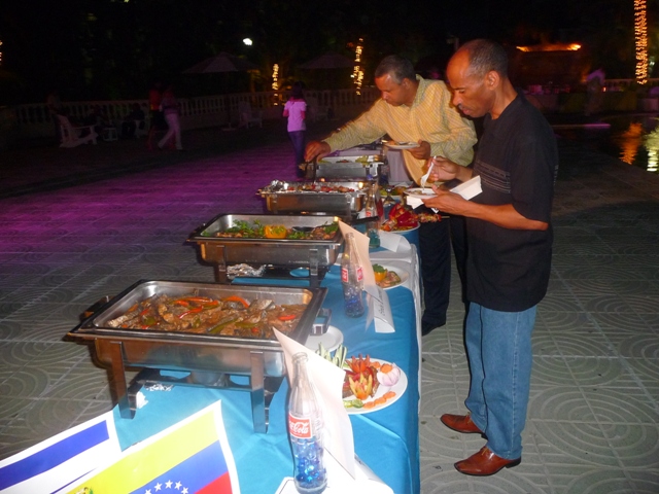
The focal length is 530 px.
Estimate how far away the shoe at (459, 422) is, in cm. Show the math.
Opposite edges: (440, 417), (482, 433)
Real span across the line of sight ~ 20.5 cm
Span in pixels = sqrt((482 - 440)**2 + (433 - 417)**2) = 45 px
Depth = focal length * real span / span in pixels = 530 * 20.5 / 45 = 241.4 cm
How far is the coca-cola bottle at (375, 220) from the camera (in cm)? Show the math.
Opposite edges: (374, 182), (376, 248)
Real span across the line of sight ~ 31.6 cm
Span in pixels = sqrt((376 - 374)**2 + (248 - 182)**2) = 66 px
Depth = focal length * real span / span in pixels = 530 * 31.6 / 66 = 253.8 cm
